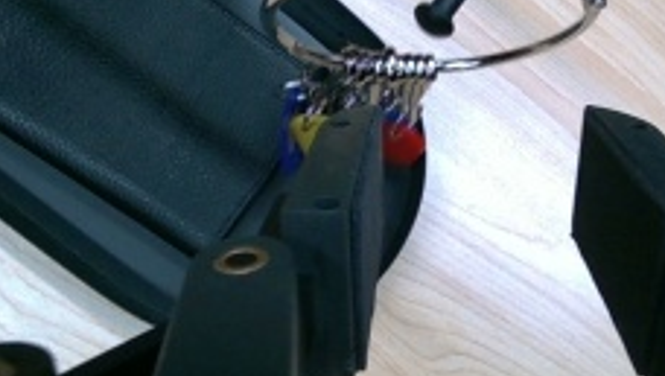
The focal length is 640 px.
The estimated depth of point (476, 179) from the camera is 311 millimetres.
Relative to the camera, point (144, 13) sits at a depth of 299 millimetres.
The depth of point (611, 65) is 328 millimetres.
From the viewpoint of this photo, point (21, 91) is 278 millimetres away.
